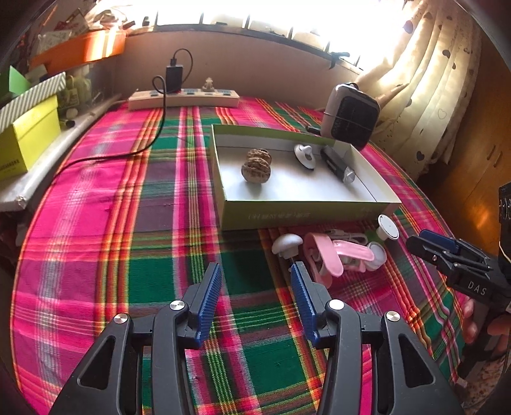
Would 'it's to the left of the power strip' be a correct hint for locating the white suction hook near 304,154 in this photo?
No.
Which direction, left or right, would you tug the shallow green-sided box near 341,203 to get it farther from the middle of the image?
Right.
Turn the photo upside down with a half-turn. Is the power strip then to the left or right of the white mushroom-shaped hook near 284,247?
Right.
